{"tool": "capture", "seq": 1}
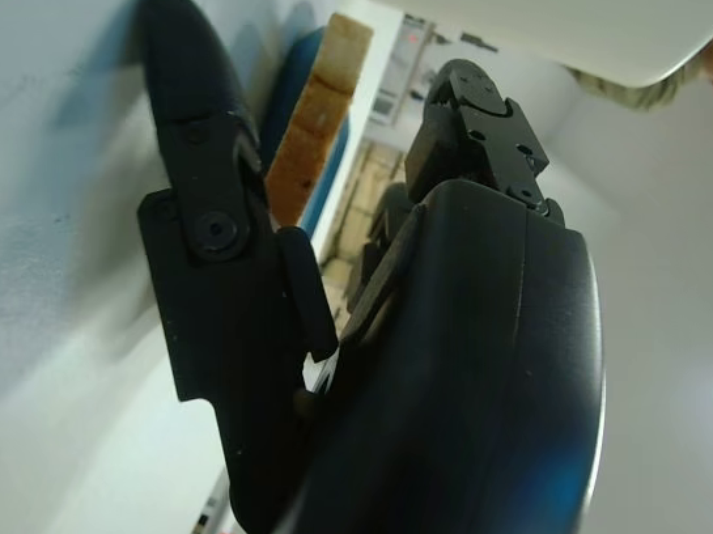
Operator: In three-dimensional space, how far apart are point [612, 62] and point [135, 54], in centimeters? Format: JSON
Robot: {"estimate_cm": 21.8}
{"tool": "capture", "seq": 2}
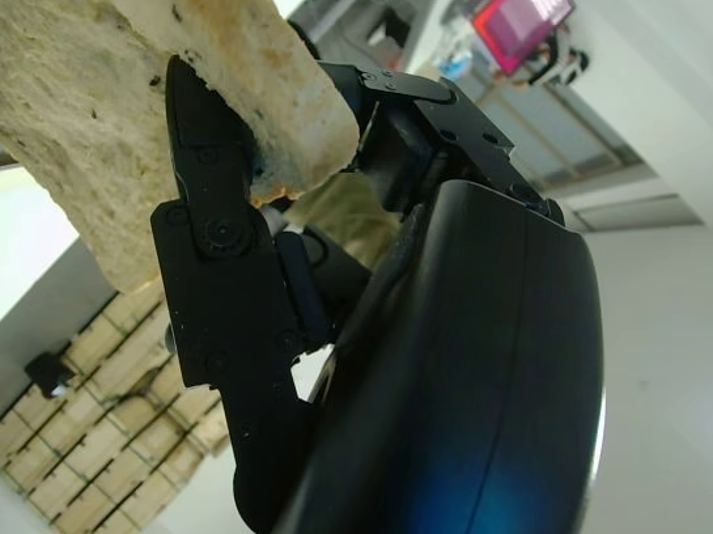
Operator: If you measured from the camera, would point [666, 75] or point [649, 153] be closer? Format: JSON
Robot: {"estimate": "point [666, 75]"}
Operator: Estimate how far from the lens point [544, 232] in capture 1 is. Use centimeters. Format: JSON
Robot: {"estimate_cm": 8.2}
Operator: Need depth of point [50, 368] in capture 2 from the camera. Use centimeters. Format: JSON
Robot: {"estimate_cm": 293.4}
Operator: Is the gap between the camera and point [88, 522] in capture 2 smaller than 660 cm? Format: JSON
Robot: {"estimate": true}
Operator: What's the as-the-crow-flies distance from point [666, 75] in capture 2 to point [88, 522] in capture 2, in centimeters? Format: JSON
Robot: {"estimate_cm": 481.7}
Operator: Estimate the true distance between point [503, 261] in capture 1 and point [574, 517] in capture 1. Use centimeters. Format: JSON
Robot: {"estimate_cm": 4.3}
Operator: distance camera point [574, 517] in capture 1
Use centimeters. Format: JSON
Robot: {"estimate_cm": 6.5}
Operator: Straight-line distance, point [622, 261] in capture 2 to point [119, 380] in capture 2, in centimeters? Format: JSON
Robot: {"estimate_cm": 399.0}
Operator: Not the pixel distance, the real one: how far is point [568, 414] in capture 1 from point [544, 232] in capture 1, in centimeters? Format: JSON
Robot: {"estimate_cm": 3.5}
